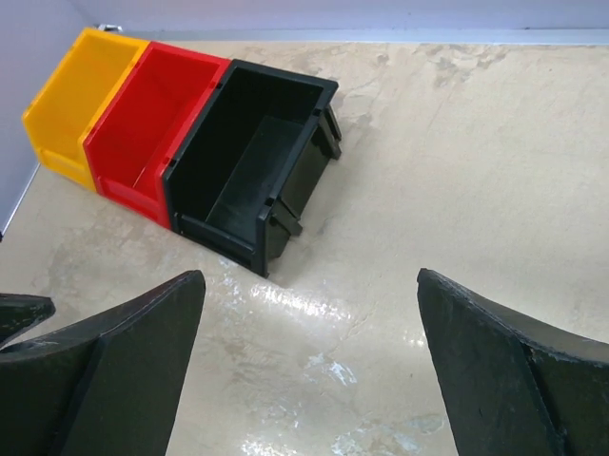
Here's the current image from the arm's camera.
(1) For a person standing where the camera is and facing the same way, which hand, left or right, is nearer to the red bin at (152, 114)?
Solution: Left
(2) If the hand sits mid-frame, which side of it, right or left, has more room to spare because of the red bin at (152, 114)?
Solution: Right
